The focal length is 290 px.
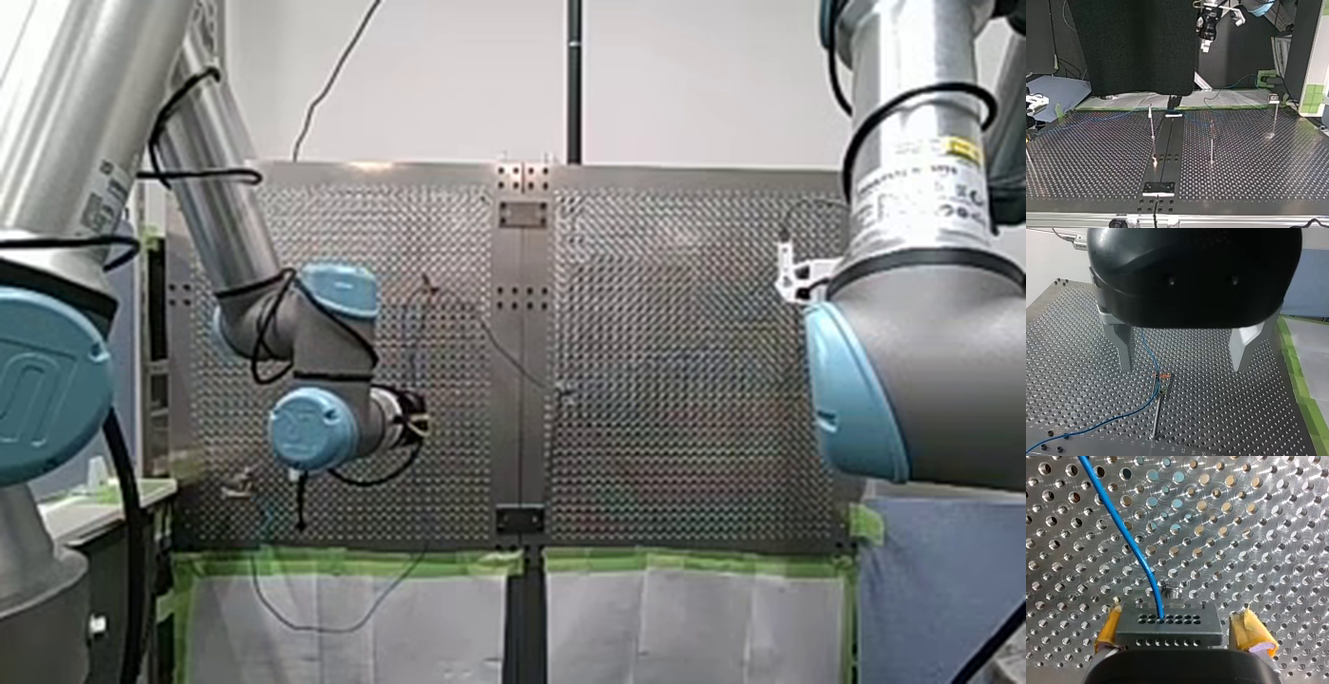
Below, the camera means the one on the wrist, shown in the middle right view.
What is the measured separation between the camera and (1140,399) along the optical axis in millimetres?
646

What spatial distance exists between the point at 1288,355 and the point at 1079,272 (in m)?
1.199

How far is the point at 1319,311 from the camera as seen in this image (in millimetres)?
1119

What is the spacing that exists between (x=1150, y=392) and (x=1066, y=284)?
620mm

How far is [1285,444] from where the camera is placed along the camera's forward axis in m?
0.608

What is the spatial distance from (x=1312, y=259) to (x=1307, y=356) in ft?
1.775

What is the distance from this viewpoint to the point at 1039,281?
63.94 inches

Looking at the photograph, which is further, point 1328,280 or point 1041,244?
point 1041,244

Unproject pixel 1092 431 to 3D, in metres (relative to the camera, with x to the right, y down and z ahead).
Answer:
(-0.168, 0.176, 0.559)

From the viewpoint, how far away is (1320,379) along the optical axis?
2.670 ft

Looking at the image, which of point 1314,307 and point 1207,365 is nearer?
point 1207,365

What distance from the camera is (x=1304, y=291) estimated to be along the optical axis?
3.798ft

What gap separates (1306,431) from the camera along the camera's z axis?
64.6 centimetres

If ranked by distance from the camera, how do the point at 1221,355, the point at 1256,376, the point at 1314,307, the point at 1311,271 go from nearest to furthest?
1. the point at 1256,376
2. the point at 1221,355
3. the point at 1314,307
4. the point at 1311,271

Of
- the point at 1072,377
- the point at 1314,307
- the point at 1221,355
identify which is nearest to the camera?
the point at 1072,377

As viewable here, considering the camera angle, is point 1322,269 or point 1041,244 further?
point 1041,244

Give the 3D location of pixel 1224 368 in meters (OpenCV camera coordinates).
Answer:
(0.126, 0.073, 0.784)

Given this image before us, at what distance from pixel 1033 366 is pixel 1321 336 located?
2.976ft

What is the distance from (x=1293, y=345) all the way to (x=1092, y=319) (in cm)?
63.8

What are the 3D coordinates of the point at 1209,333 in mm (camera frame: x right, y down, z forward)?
(100, -25, 917)

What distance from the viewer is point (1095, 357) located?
740 millimetres

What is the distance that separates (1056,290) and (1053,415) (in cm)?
57.7

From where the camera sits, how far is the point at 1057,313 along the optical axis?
34.77 inches
